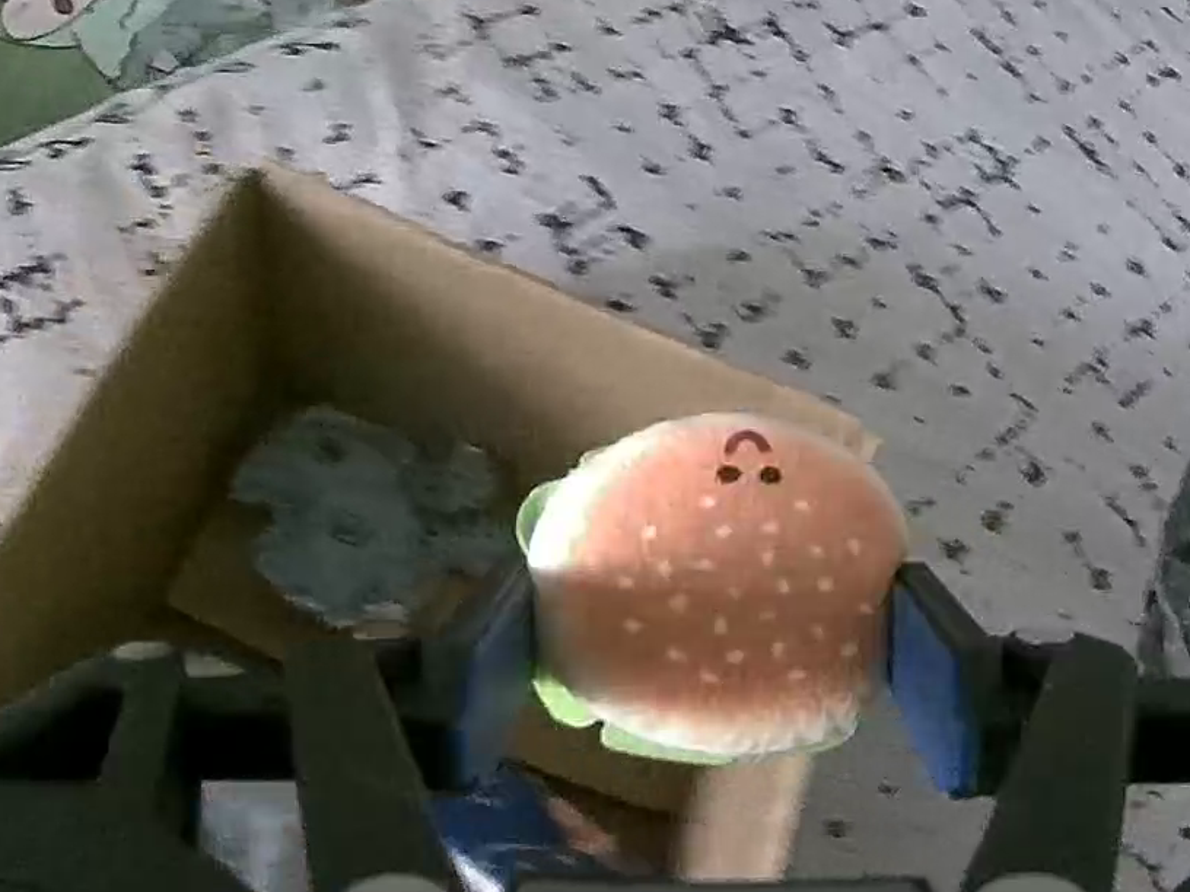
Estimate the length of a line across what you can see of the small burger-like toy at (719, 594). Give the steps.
Physical size ≈ 4.5 cm
Endpoints: (695, 415), (742, 756)
Apparent size = sqrt((742 - 695)^2 + (756 - 415)^2) = 344 px
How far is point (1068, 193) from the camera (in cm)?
40.0
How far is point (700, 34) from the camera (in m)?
0.39
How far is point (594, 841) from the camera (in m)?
0.22
